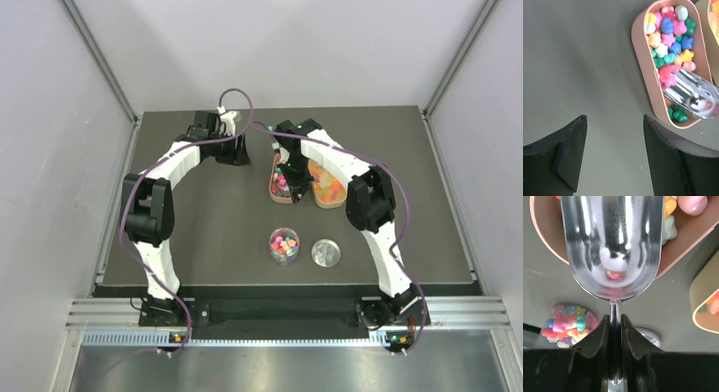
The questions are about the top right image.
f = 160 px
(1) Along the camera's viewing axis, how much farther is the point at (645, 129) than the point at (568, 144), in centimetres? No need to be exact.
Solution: 5 centimetres.
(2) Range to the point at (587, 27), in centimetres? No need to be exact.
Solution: 22 centimetres.
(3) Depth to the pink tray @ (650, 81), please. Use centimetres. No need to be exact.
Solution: 24 centimetres.
